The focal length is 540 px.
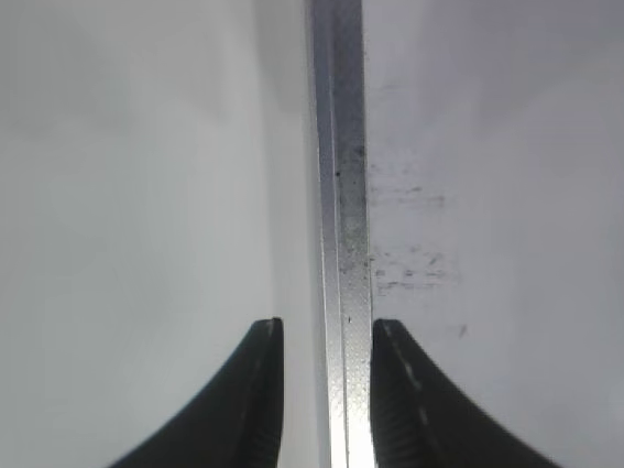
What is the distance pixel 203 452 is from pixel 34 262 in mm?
141

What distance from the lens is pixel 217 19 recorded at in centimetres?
17.5

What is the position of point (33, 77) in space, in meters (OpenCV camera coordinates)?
(-0.089, -0.050, 0.174)

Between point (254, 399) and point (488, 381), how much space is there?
14.3cm

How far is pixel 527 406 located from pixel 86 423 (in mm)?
163

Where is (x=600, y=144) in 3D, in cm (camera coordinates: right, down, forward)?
(10.0, -3.1, 18.8)

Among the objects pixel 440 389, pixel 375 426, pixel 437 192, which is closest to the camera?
pixel 440 389

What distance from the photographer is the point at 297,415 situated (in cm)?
20.6

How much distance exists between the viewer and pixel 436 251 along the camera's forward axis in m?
0.191

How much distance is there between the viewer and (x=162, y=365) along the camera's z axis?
0.198 m

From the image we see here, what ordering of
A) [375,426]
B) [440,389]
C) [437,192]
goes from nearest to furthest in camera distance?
[440,389]
[375,426]
[437,192]

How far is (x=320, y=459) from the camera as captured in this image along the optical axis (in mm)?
211

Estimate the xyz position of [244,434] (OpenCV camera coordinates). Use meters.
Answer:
(-0.009, 0.027, 0.075)

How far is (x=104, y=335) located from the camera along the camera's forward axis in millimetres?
194

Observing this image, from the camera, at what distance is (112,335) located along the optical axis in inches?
7.64

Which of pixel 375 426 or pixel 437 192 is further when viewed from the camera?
pixel 437 192

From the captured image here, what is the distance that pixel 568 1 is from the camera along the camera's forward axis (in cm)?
17.7

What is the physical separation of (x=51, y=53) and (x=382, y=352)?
0.144 meters

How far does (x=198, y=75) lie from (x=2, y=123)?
0.212 feet

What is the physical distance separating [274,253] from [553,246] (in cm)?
10.0

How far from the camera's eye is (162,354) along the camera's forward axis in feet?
0.647

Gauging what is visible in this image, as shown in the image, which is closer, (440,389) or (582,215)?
(440,389)

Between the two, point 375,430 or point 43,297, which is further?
point 43,297
